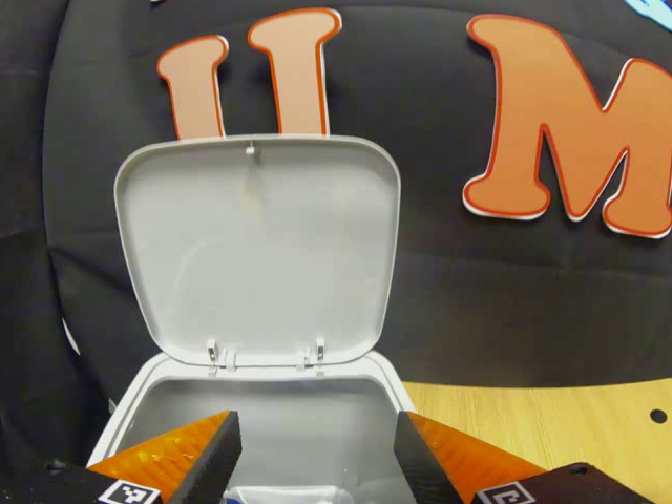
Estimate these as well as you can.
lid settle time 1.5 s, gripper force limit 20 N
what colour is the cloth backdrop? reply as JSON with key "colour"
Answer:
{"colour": "black"}
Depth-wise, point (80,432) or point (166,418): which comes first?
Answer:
point (166,418)
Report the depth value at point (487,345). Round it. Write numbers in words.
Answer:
fifty-four centimetres
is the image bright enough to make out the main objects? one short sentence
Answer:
Yes, the main objects are lit well enough to see clearly.
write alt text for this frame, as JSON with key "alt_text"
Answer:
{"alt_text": "Wrist camera view of an open, light-coloured lidded bin between two gripper fingers, with large orange letters on a dark cloth behind."}
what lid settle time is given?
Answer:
1.5 s
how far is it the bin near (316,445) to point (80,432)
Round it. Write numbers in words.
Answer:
sixty-three centimetres
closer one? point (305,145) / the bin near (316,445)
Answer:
point (305,145)
